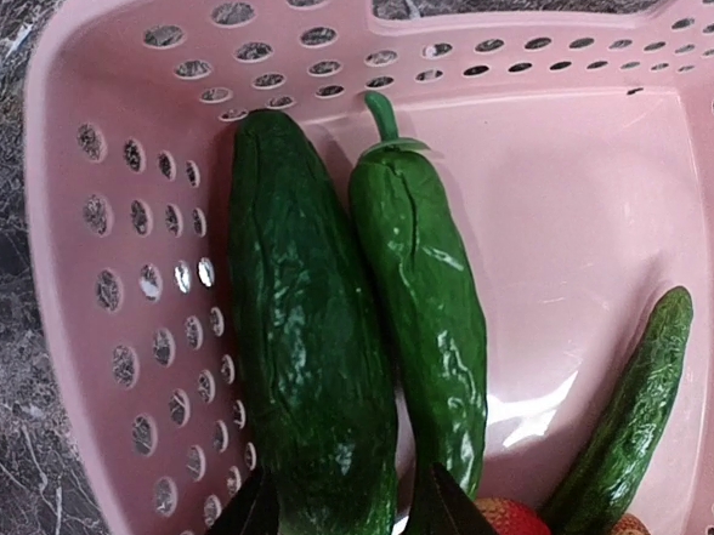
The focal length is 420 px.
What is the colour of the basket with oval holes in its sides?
Pink
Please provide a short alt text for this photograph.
A pink perforated basket holds cucumbers, a green pepper and partly visible red produce.
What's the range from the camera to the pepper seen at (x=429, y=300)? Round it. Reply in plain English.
Approximately 10 cm.
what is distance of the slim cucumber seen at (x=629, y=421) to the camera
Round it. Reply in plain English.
12 cm.
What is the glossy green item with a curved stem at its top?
A green pepper
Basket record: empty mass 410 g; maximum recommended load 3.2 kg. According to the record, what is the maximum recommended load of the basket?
3.2 kg
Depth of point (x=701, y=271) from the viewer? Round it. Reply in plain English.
I'd estimate 14 cm.
